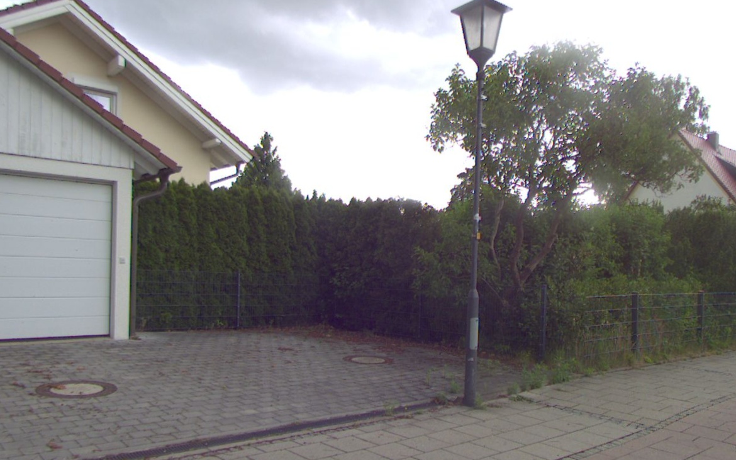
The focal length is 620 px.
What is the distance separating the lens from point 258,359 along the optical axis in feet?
27.5

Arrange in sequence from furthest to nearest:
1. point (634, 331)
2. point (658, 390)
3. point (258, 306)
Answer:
point (258, 306) → point (634, 331) → point (658, 390)

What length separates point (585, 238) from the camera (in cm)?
1127

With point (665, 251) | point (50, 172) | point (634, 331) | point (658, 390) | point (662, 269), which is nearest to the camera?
point (658, 390)

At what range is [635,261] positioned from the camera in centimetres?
1288

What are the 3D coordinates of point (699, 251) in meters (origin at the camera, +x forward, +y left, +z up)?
(14.14, -7.41, -0.47)

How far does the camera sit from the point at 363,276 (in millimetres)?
12523

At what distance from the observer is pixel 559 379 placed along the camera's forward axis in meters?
7.86

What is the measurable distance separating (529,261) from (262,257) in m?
5.29

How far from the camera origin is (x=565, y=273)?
11082mm

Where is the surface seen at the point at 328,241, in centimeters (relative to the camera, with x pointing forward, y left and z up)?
(1347, 87, -26)

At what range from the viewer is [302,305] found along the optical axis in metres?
13.1

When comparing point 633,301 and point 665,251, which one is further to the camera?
point 665,251

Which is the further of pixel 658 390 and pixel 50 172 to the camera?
pixel 50 172

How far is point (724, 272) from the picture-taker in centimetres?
1371

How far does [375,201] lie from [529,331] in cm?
400

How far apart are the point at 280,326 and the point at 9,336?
5.26 meters

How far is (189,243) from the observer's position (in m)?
11.6

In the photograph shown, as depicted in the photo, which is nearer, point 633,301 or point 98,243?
point 98,243

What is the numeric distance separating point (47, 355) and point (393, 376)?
434 centimetres

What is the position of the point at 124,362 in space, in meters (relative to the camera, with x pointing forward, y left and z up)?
(7.50, 2.98, -1.57)

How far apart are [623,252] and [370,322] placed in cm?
525

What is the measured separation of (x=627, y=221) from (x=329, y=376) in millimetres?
7937
